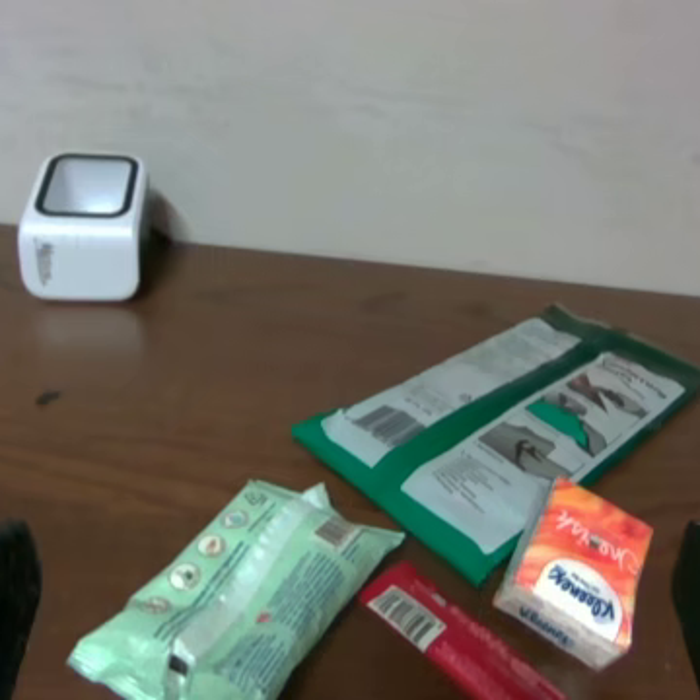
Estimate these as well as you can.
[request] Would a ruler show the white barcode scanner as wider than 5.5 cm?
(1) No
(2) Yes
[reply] 2
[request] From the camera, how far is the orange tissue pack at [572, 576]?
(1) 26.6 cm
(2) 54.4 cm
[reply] 1
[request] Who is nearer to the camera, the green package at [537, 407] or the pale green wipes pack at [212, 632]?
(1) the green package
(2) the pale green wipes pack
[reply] 2
